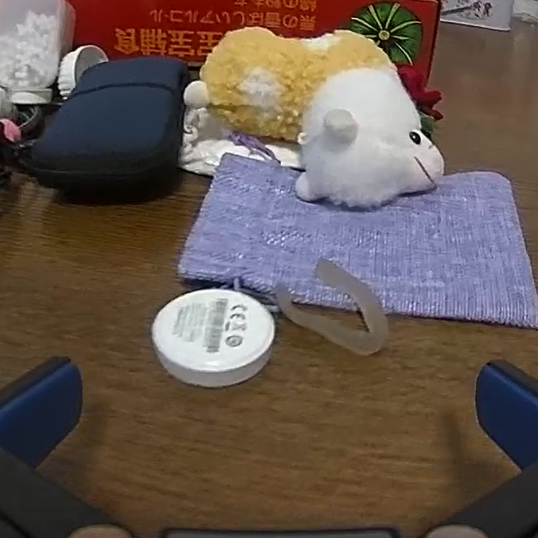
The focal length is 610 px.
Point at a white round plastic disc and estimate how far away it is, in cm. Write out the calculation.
Pixel: (209, 336)
Opposite edges: (153, 338), (273, 338)
Size in pixels = 273 − 153 = 120 px
Physical size ≈ 4.0 cm
Depth = focal length × physical size / size in pixels = 610 × 4.0 / 120 = 20.3 cm
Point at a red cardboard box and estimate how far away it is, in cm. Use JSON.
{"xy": [137, 1], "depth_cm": 42.1}
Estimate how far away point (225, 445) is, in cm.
17.2
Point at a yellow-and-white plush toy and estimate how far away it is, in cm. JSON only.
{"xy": [331, 93], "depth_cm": 27.6}
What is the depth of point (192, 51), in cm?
44.1
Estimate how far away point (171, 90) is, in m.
0.322
